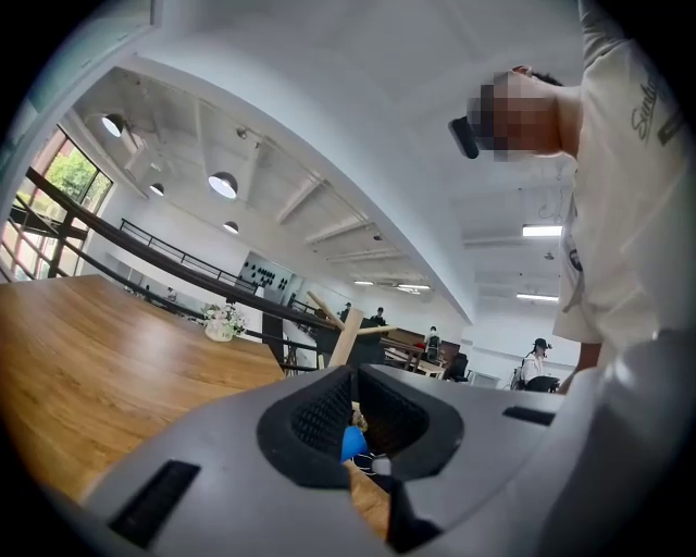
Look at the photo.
The depth at the point at 293,334 is 546cm.
Of the point at 234,255 and the point at 305,261, the more remote from the camera is the point at 305,261.
Ranking the point at 325,244 and the point at 383,205 by depth, the farther comes out as the point at 325,244.
The point at 484,304 lies at roughly 445cm from the camera.
Along the camera's viewing axis, the point at 482,174 is 185cm out.
